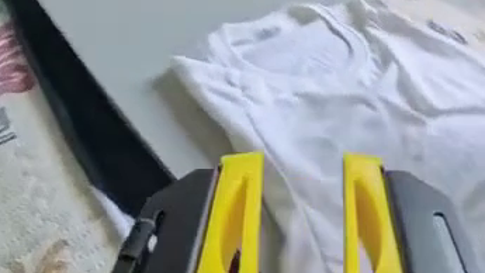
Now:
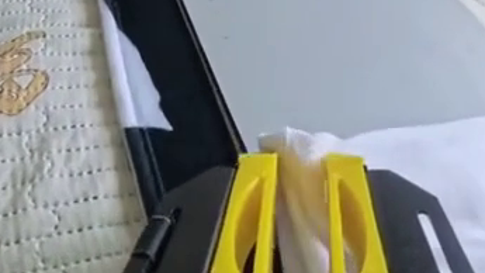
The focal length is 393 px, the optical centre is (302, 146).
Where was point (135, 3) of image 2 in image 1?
[123, 178]
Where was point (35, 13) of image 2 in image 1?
[48, 223]
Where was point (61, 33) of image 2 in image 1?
[78, 234]
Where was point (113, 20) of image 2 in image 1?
[112, 204]
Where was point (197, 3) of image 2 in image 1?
[172, 153]
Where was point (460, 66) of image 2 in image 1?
[412, 90]
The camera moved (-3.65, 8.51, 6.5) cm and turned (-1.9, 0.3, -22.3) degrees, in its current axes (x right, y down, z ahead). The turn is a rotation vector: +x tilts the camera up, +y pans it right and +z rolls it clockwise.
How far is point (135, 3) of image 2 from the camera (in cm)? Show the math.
Match in image 1: (123, 178)
Lens distortion: too large to triangulate
Depth: about 36.3 cm
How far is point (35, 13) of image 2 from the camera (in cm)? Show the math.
Match in image 1: (48, 223)
Lens distortion: too large to triangulate
Depth: about 30.9 cm
